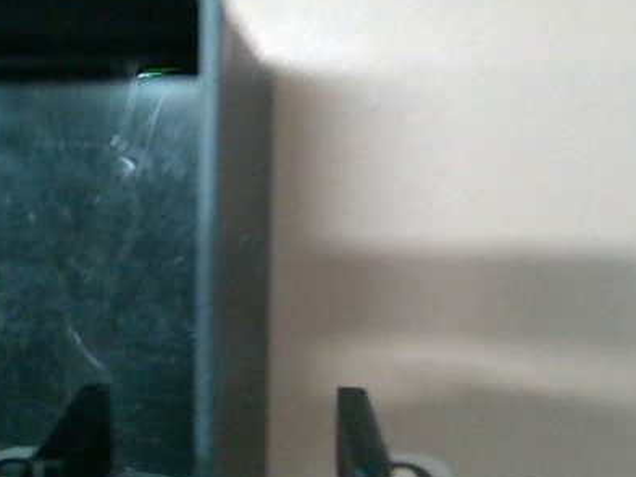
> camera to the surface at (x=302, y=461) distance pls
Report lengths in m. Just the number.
0.239
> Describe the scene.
A dark, scuffed panel with a raised edge fills the left side, next to a pale, lightly textured surface with soft shadows on the right. Two dark gripper fingers poke up from the bottom edge, and a small green glow shows near the top left. The picture is rather blurry.
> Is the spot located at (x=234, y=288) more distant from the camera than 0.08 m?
Yes
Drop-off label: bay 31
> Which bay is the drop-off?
Bay 31
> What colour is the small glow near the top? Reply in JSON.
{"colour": "green"}
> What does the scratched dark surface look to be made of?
It looks like painted metal or hard plastic, though the blur makes it hard to be sure.
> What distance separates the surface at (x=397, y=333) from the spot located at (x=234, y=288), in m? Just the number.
0.084
